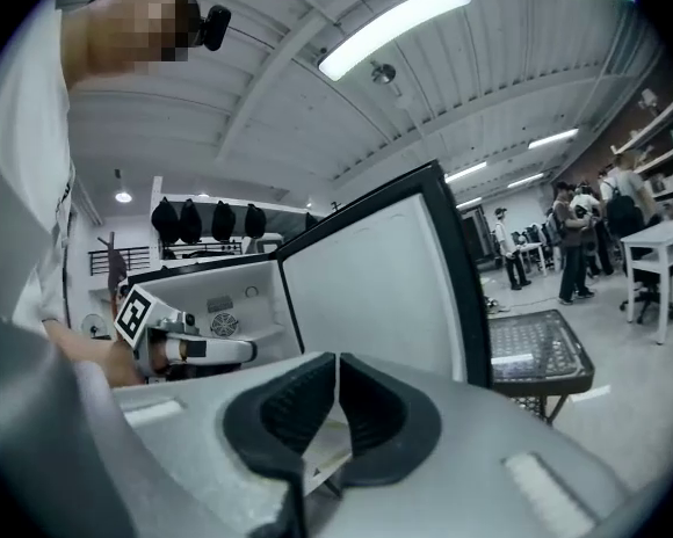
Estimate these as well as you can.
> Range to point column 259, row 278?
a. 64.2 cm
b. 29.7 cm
a. 64.2 cm
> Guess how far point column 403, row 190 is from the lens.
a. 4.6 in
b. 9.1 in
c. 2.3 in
b. 9.1 in
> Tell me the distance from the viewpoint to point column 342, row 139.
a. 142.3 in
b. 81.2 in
b. 81.2 in
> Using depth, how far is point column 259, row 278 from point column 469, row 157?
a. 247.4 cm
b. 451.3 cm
b. 451.3 cm
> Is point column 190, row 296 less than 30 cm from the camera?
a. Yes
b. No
b. No
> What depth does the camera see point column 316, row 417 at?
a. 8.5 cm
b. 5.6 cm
a. 8.5 cm
